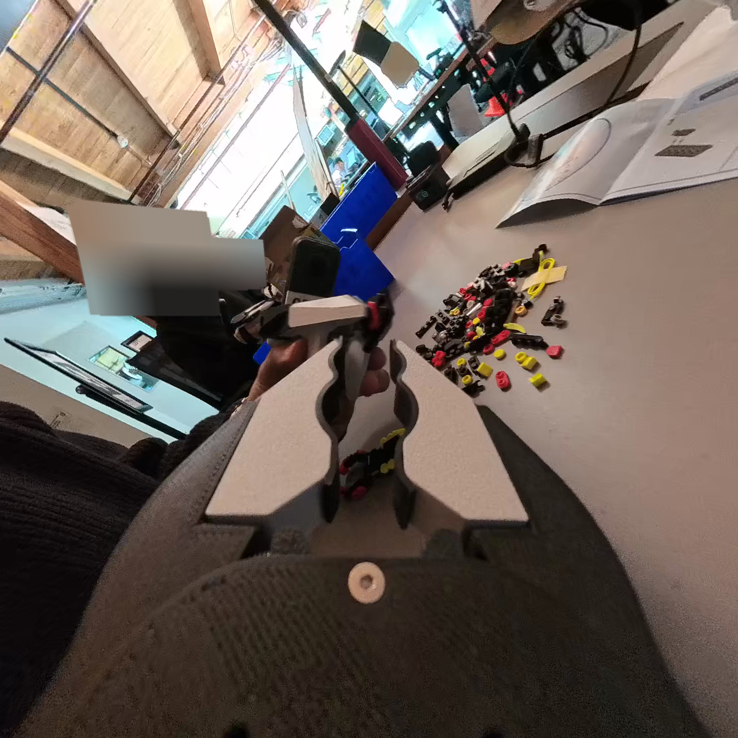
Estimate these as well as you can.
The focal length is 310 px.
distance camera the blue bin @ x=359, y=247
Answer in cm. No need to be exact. Roughly 50 cm
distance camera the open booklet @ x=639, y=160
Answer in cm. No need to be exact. Roughly 24 cm
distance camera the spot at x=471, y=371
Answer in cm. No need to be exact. Roughly 25 cm
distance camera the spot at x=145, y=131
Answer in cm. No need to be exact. Roughly 467 cm
